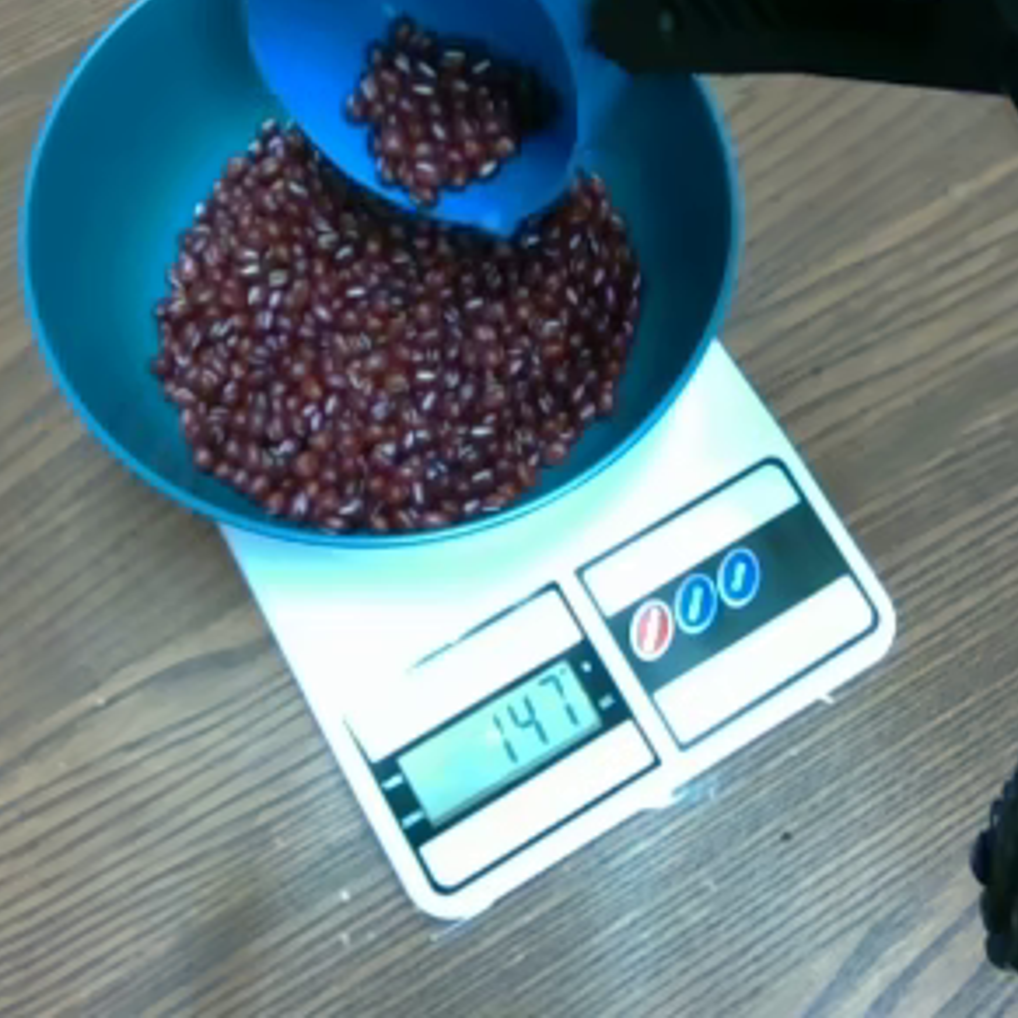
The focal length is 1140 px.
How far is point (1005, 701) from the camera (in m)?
0.319
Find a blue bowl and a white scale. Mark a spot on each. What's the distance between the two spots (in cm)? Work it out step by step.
Blue bowl: at (166, 103), depth ≈ 30.5 cm
White scale: at (547, 662), depth ≈ 30.7 cm
Gap in the image plane ≈ 18.2 cm
Depth gap = 30.7 − 30.5 = 0.2 cm
Straight-line distance = √(gap in the image plane² + depth gap²) = √(18.2² + 0.2²) = 18.2 cm
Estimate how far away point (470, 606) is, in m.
0.311
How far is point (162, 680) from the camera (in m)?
0.325
